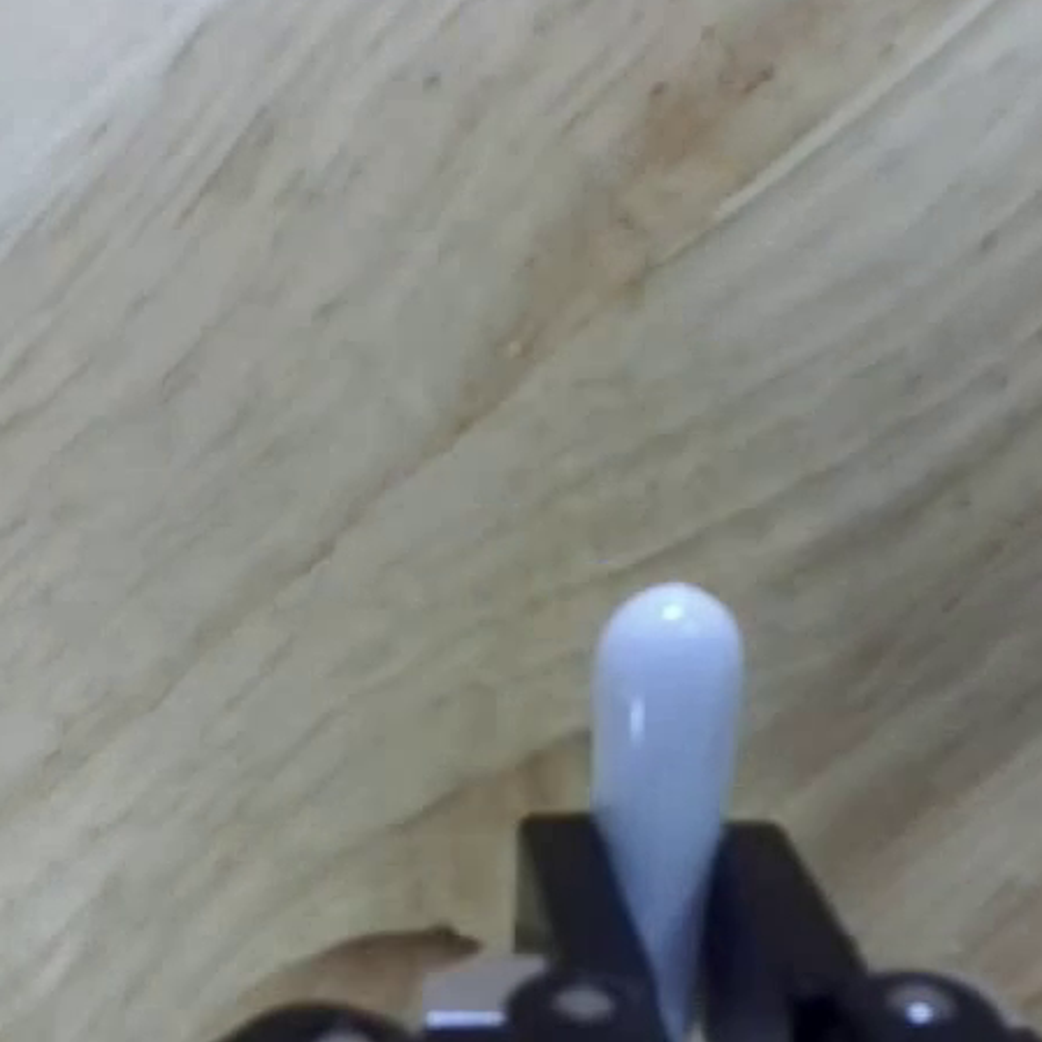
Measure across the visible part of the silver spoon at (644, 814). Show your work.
Real size ≈ 1.3 cm
Edge pixels: (592, 813), (722, 816)
Size in the image = sqrt((722 - 592)^2 + (816 - 813)^2) = 130 px
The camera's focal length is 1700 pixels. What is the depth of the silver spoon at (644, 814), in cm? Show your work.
Distance = focal length * real size / size in the image = 1700 * 1.3 / 130 = 17.0 cm
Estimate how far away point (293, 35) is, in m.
0.18
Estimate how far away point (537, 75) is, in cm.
18.2
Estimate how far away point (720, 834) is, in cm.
16.6
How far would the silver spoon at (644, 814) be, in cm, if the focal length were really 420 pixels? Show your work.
Distance = focal length * real size / size in the image = 420 * 1.3 / 130 = 4.2 cm
